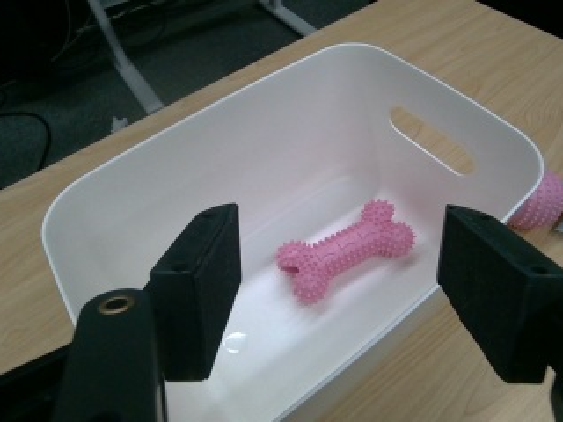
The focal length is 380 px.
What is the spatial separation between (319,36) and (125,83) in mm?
1289

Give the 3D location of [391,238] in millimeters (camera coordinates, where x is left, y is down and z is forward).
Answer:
(-94, 23, 322)

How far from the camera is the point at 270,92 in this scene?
11.19 inches

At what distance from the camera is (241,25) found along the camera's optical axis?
1844 millimetres

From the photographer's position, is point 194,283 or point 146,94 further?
point 146,94

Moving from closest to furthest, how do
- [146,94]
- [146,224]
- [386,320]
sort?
1. [146,224]
2. [386,320]
3. [146,94]

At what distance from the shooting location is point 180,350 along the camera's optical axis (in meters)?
0.075

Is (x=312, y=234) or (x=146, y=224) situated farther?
(x=312, y=234)

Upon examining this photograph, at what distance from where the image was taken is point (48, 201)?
426 mm

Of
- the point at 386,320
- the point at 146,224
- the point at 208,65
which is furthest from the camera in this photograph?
the point at 208,65

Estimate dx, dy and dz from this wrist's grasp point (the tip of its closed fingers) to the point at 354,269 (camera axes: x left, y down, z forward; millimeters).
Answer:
(-49, 46, 228)

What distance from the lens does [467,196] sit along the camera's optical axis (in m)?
0.286

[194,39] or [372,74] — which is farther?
[194,39]

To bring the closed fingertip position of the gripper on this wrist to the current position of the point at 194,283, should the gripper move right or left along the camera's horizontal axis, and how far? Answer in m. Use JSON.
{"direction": "left", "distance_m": 0.032}

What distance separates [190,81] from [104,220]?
149.0 centimetres

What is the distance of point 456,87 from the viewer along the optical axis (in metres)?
0.473

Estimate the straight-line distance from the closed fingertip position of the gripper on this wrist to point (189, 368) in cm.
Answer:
5.6

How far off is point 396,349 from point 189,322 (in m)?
0.270

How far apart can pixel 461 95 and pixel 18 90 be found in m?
1.912

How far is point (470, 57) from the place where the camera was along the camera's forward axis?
50.5cm

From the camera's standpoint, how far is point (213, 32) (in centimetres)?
182.7

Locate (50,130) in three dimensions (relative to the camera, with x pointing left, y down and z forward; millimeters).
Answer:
(871, -302, 1487)

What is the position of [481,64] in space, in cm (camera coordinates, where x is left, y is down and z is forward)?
(-26.7, -19.7, 49.3)

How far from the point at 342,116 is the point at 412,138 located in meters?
0.133

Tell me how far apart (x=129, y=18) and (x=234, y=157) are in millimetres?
2029

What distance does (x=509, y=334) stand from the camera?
0.072 m

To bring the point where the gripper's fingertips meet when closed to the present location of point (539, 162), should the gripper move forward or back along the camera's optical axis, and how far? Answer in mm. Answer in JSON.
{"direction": "forward", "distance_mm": 98}
